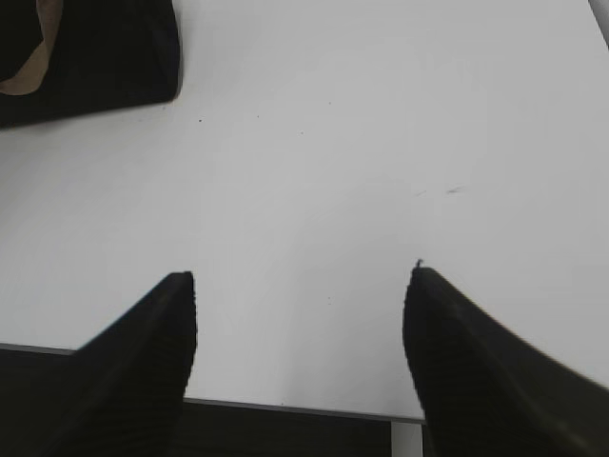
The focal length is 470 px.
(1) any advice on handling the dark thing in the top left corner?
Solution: Bring more of it into view before picking a grasp, since it's cut off by the frame edge.
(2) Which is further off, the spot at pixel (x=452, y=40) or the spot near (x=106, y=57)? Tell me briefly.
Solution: It's the spot at pixel (x=452, y=40).
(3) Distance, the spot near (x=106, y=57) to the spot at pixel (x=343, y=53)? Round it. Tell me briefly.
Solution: Approximately 8 inches.
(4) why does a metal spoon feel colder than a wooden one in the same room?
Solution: Metal conducts heat away from your hand faster than wood does.
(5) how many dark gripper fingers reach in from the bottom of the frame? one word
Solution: Two
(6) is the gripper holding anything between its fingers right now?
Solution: No, nothing between them.
